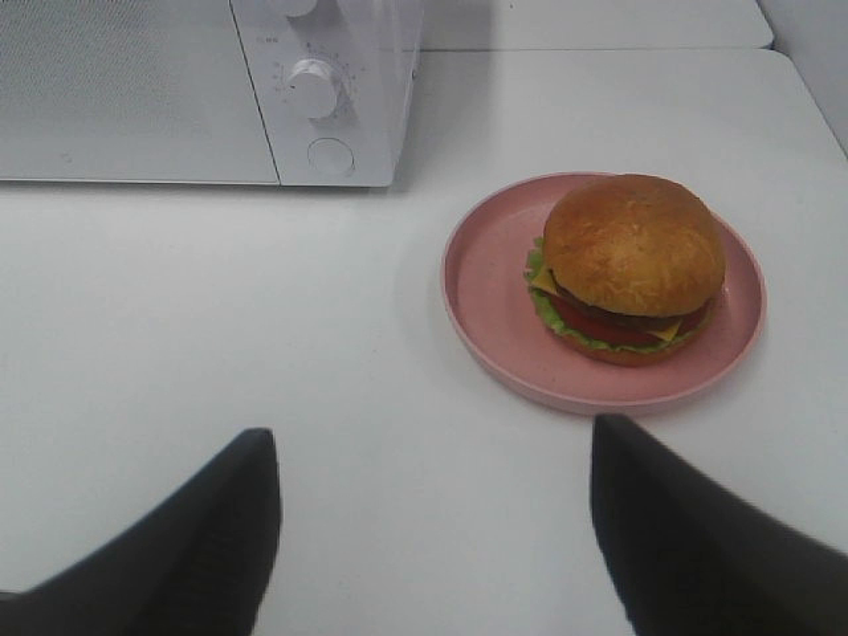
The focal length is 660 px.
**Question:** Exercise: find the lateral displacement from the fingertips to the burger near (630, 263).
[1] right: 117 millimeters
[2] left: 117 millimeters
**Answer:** 1

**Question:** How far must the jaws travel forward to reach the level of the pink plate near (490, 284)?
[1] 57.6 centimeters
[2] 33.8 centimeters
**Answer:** 2

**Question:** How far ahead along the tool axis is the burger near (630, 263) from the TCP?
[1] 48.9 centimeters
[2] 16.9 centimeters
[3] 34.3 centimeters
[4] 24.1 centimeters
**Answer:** 4

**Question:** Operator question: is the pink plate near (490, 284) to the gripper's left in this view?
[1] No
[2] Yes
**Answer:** 1

